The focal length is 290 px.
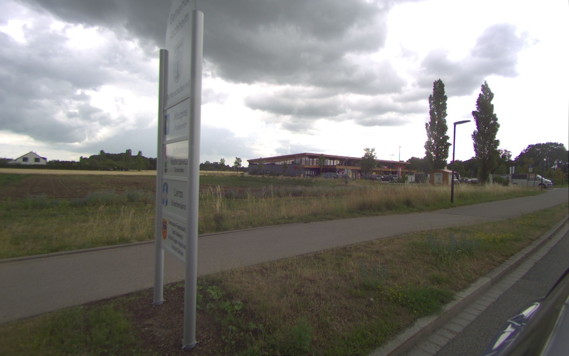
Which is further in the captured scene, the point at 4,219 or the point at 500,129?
the point at 500,129

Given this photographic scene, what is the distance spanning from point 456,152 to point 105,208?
17.1 meters

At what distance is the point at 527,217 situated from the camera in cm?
969

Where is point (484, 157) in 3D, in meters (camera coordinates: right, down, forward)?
(30.79, -2.47, 44.34)

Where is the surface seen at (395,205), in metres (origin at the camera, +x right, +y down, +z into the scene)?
(4.81, 1.24, 12.32)

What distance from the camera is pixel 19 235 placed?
7033 mm

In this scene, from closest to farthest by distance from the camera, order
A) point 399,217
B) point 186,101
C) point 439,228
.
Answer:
point 186,101, point 439,228, point 399,217

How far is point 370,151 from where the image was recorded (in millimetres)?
61828

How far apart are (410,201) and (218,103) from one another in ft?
40.7

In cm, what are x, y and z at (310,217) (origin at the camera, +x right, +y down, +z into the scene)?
(92, 129, 923)

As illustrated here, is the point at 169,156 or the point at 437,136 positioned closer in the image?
the point at 169,156

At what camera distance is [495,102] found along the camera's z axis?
4522 cm

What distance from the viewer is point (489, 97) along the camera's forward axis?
4498 centimetres

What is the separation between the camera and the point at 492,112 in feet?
143

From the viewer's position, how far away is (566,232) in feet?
25.6

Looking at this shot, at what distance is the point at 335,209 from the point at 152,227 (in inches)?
233

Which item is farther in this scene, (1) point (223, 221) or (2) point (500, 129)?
(2) point (500, 129)

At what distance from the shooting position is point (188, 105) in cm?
225

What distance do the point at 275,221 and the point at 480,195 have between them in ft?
53.9

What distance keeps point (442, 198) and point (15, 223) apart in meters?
16.8

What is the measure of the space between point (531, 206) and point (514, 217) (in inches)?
260

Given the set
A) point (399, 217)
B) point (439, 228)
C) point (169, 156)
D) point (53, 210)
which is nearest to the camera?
point (169, 156)

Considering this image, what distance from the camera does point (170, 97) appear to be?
9.91 feet
